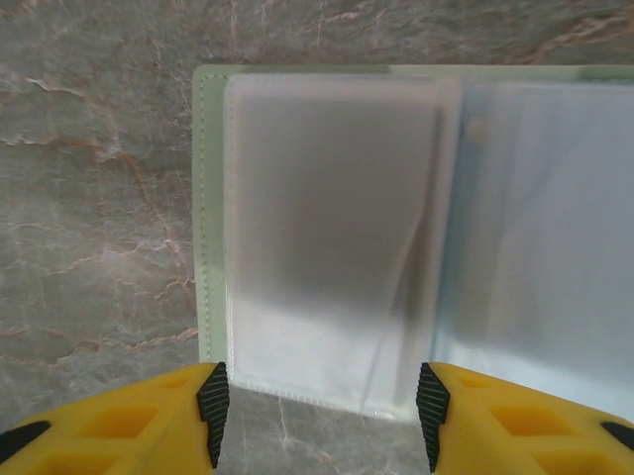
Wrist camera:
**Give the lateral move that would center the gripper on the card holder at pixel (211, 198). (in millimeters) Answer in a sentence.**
The lateral move that lines the hand up with the card holder at pixel (211, 198) is 36 mm left.

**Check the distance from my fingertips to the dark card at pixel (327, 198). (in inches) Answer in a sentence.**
The Euclidean distance from the gripper fingertips to the dark card at pixel (327, 198) is 2 in.

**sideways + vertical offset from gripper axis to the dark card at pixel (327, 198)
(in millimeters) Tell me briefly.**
The gripper should go 1 mm right and 34 mm up.

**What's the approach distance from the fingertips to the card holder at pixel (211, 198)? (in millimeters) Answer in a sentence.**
The forward offset of the card holder at pixel (211, 198) from the gripper's fingertips along the tool axis is 50 mm.

